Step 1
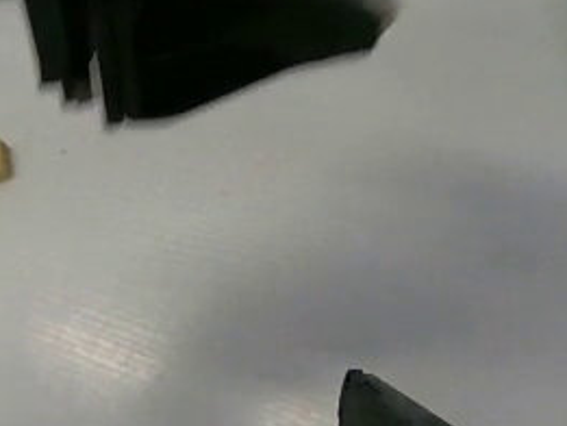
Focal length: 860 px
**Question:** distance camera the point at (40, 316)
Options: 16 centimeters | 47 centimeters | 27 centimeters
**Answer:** 47 centimeters

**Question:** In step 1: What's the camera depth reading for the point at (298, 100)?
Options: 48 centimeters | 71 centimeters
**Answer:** 48 centimeters

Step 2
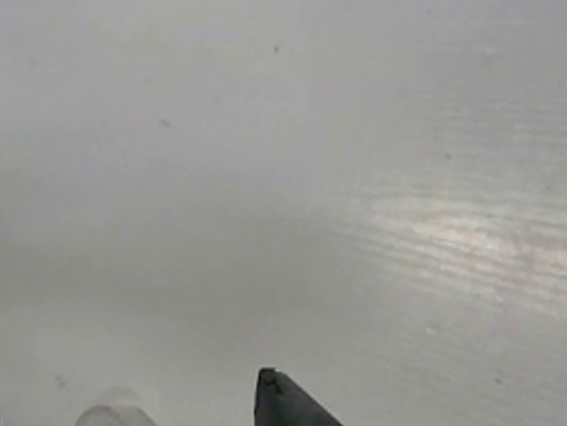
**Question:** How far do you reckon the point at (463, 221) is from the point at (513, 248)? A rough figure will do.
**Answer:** 2 centimeters

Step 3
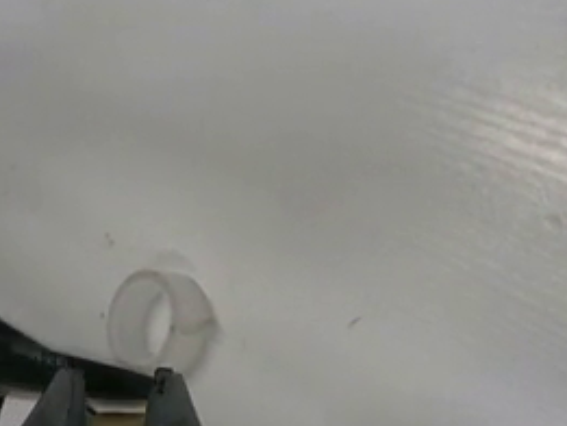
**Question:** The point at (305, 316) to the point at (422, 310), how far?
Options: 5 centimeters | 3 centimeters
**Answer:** 5 centimeters

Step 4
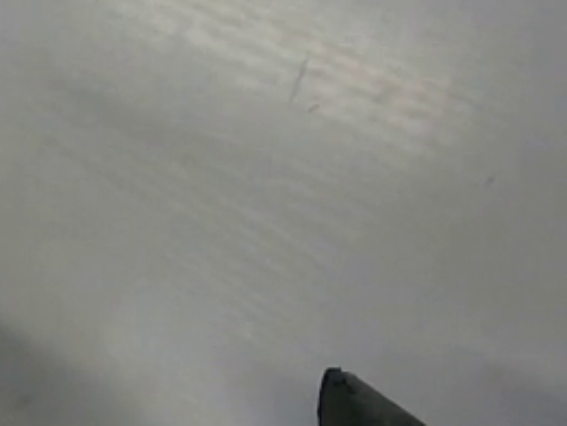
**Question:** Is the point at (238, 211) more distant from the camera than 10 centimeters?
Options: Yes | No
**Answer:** Yes

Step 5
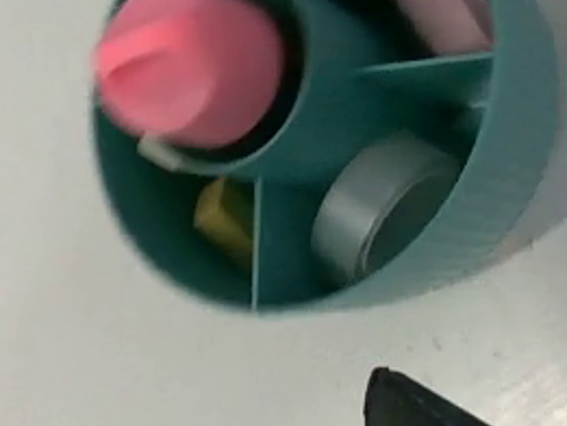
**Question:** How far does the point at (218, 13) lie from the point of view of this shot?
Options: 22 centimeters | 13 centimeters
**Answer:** 22 centimeters

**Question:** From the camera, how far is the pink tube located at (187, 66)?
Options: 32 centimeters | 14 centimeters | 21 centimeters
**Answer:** 21 centimeters

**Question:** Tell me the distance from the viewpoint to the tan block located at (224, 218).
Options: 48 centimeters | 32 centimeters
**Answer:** 32 centimeters

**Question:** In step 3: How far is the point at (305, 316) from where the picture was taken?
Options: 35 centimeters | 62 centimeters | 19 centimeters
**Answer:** 35 centimeters

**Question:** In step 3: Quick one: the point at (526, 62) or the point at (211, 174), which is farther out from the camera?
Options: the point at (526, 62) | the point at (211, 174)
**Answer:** the point at (211, 174)

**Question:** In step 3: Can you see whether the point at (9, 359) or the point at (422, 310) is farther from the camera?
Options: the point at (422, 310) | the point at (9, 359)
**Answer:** the point at (422, 310)

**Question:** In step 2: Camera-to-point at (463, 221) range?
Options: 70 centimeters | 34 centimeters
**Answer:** 34 centimeters

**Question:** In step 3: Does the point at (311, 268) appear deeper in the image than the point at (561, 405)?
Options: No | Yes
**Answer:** Yes

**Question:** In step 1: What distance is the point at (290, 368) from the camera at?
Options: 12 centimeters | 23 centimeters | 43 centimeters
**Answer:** 43 centimeters

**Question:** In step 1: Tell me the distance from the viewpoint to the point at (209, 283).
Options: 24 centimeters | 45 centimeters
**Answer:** 45 centimeters

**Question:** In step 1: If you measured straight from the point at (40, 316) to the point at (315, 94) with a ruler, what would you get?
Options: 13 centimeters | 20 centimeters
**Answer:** 20 centimeters

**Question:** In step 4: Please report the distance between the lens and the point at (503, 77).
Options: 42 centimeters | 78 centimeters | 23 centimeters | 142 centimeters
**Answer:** 23 centimeters

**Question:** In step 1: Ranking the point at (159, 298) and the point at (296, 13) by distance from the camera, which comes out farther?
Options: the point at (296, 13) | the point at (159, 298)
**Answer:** the point at (159, 298)

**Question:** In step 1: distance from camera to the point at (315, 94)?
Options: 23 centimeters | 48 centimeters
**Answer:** 48 centimeters

